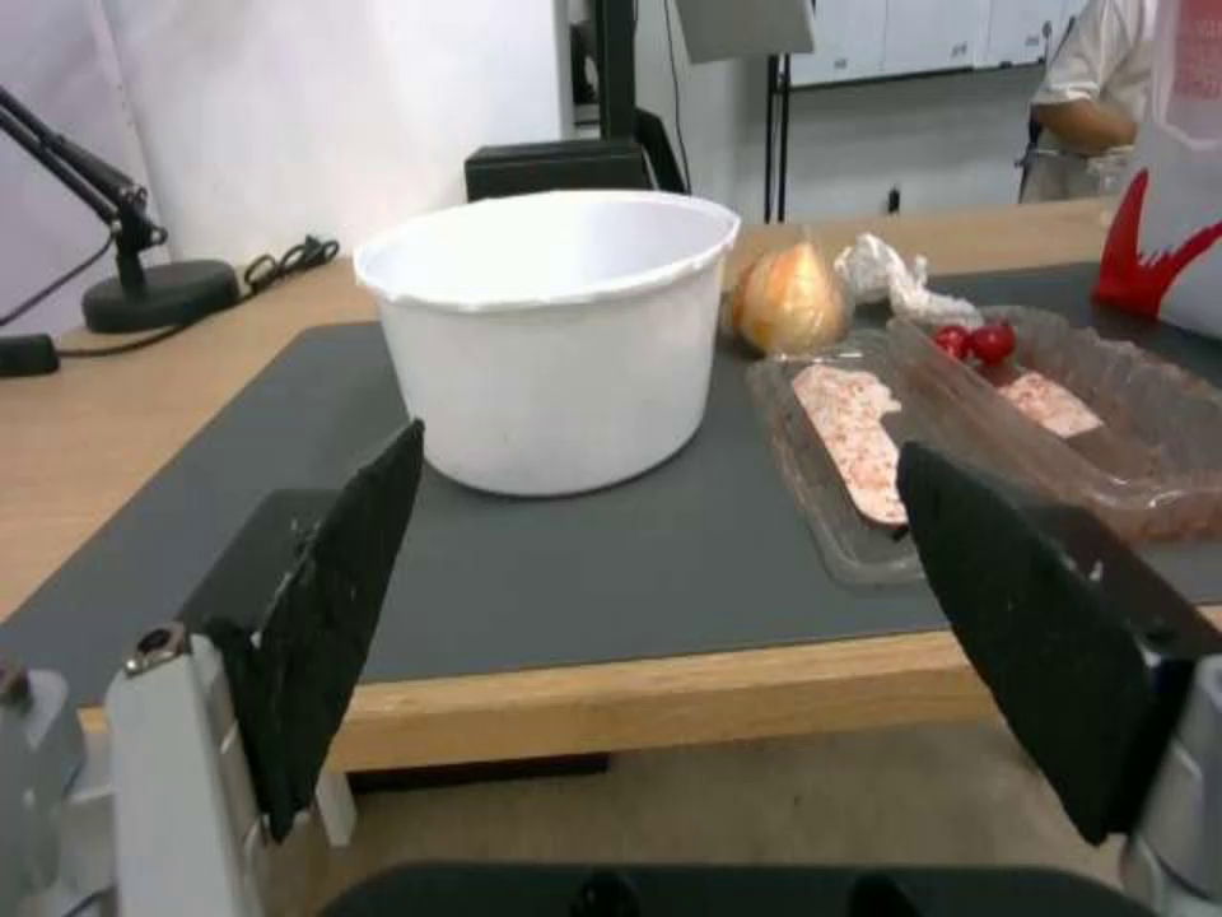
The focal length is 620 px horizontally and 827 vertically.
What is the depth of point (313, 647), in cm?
8.5
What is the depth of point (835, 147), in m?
3.087
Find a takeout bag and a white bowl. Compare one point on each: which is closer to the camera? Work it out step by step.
Takeout bag: pixel (1160, 271), depth ≈ 44.4 cm
White bowl: pixel (549, 320), depth ≈ 27.9 cm
Comparison: 27.9 < 44.4
Closer: white bowl
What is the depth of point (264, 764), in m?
0.075
